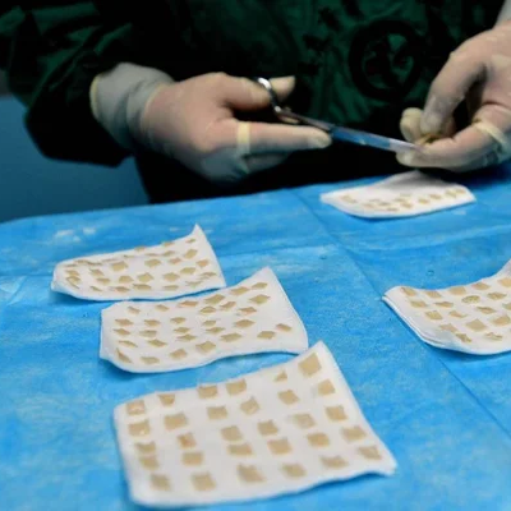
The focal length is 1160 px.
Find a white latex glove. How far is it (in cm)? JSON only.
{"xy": [198, 119], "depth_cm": 93.1}
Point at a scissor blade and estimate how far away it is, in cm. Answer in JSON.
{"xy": [372, 139], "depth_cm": 91.7}
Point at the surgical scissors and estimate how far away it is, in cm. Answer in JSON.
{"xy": [334, 128], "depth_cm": 93.4}
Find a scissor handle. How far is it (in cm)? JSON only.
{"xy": [286, 111], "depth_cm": 97.1}
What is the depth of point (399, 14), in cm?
97.6
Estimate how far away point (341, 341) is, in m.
0.735
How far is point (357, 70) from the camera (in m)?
0.988
